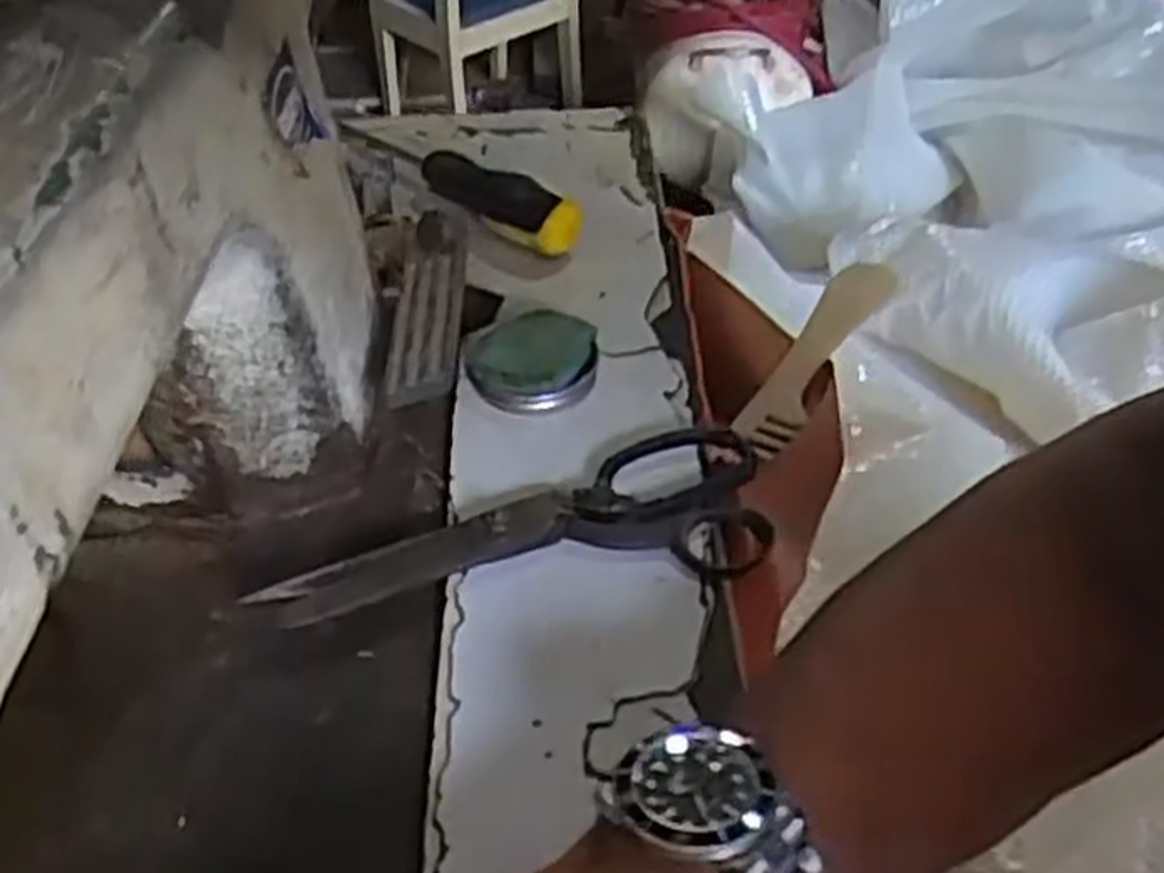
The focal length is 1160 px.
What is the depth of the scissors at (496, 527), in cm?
43.3
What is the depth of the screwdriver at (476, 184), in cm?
62.9
